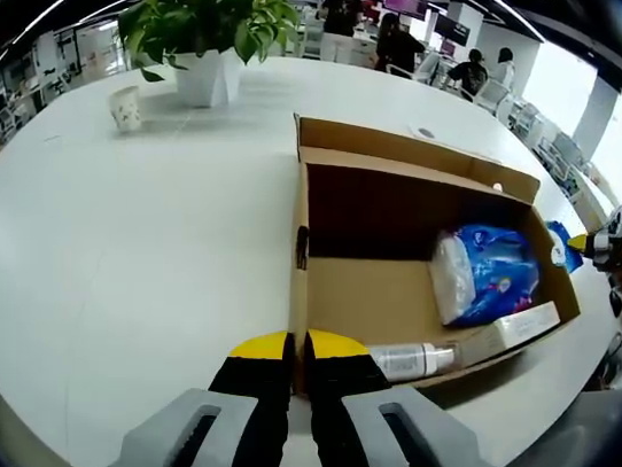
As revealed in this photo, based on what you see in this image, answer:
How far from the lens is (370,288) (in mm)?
216

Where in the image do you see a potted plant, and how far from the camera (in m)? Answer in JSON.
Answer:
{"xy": [205, 32], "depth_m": 0.263}

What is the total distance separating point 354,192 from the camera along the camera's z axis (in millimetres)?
185

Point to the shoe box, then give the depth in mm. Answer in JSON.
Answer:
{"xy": [383, 331], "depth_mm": 191}

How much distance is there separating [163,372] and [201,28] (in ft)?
1.502

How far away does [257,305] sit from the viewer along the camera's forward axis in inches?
7.63

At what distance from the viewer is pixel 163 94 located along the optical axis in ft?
1.549

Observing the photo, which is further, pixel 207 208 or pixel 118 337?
pixel 207 208

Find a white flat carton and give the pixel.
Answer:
(521, 325)

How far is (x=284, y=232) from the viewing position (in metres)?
0.245

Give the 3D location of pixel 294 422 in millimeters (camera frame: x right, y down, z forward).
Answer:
(-10, 140, 138)

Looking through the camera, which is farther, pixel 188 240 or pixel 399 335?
pixel 188 240

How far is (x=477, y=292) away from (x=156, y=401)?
0.285 metres

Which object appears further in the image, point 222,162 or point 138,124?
point 138,124

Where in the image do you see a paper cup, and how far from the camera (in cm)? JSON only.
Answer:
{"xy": [126, 108], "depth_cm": 30.4}

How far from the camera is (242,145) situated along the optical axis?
33.8 centimetres

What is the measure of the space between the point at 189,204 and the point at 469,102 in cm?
126.8

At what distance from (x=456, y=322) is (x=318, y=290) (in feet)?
0.451

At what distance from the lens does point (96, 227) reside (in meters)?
0.210

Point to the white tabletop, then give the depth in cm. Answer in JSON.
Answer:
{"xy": [131, 262], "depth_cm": 19.5}

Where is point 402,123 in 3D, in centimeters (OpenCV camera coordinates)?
(20.7, -24.3, 47.5)

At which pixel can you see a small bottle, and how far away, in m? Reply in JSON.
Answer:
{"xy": [412, 357], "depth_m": 0.152}

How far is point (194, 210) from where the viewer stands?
0.248 m
